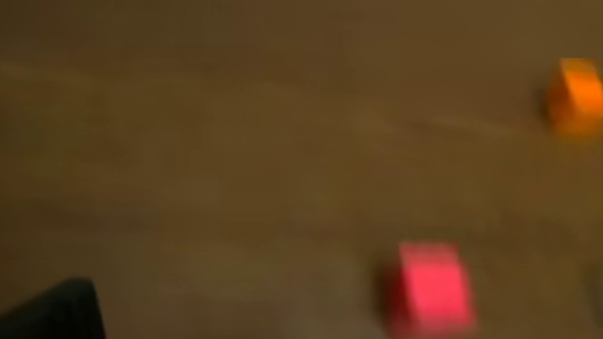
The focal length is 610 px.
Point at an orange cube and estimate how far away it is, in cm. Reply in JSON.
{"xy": [575, 103], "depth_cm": 34.5}
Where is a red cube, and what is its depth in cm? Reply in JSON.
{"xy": [429, 313], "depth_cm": 24.9}
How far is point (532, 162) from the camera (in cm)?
33.6
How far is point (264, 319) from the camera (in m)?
0.237
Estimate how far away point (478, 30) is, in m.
0.382
